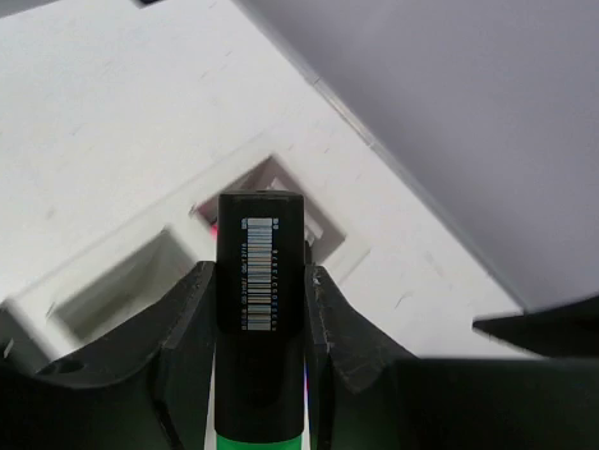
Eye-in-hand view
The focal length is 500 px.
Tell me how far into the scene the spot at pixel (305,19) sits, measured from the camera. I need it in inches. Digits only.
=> 24
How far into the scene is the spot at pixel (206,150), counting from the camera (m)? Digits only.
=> 0.47
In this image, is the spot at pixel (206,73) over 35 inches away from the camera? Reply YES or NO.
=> NO
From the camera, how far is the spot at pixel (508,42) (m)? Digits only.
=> 0.49
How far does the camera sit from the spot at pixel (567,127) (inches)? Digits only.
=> 20
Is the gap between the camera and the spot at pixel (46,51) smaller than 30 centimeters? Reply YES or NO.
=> NO
